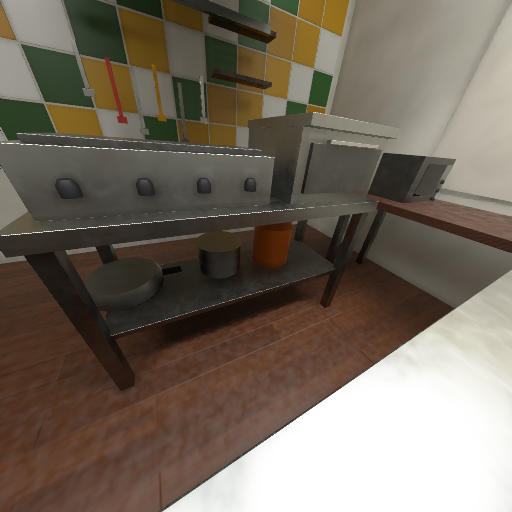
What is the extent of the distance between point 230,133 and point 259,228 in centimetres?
142.5

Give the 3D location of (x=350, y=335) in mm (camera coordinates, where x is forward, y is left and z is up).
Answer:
(1293, -674, -567)

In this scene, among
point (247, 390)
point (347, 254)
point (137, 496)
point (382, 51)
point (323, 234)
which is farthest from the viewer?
point (323, 234)

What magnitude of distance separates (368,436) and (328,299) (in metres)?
1.36

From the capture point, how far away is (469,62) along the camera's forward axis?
130.0 cm

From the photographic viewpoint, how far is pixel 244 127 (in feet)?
6.52

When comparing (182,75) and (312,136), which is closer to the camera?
(312,136)

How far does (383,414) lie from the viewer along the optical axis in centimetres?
19.2

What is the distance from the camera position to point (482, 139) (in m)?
1.30

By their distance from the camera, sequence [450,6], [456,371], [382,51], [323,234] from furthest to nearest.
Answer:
[323,234] > [382,51] > [450,6] > [456,371]

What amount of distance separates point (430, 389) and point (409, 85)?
8.083 ft

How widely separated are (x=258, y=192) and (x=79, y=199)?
0.58m

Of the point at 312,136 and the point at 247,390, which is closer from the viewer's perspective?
the point at 312,136

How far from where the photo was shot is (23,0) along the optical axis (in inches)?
43.45

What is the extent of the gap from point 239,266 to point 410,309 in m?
1.53

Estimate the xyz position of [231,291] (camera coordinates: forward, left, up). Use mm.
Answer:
(1040, 141, -204)

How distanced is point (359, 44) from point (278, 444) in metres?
3.14

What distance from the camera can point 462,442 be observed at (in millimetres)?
178

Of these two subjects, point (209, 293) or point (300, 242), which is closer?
point (209, 293)

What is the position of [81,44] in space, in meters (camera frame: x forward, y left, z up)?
(1.270, 1.223, 1.482)

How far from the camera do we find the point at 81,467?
701 mm

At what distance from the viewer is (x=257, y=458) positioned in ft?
0.52

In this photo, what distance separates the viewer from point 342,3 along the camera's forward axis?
181.4cm
